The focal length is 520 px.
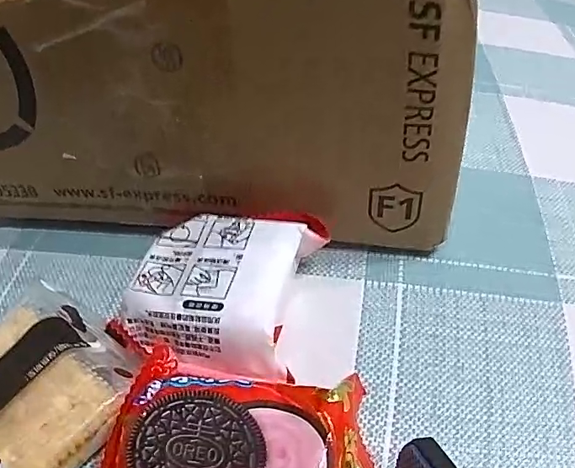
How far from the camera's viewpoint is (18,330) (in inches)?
6.37

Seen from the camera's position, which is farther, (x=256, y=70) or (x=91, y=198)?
(x=91, y=198)

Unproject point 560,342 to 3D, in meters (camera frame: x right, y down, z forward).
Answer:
(0.101, 0.035, 0.167)

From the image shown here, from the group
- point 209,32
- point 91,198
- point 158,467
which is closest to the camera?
point 158,467

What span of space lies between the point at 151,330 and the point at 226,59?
89mm

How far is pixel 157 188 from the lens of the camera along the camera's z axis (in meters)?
0.197

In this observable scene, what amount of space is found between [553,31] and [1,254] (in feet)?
1.444

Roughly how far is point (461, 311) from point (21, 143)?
18.4cm

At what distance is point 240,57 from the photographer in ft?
0.500

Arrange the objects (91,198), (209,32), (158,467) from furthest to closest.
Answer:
1. (91,198)
2. (209,32)
3. (158,467)

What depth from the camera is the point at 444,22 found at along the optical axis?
134 mm

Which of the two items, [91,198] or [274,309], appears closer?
[274,309]

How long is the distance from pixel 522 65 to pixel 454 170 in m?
0.214

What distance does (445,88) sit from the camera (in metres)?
0.149

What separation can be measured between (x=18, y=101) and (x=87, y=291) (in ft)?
0.270

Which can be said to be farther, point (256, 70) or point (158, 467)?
point (256, 70)

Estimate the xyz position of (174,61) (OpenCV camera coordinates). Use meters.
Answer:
(-0.034, -0.056, 0.156)

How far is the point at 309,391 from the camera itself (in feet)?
0.424

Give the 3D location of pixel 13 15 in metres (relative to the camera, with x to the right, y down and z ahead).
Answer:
(-0.091, -0.080, 0.151)

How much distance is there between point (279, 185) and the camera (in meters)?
0.185

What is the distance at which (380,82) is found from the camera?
0.495 ft

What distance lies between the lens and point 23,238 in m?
0.225

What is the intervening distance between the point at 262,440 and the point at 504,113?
24.0 cm
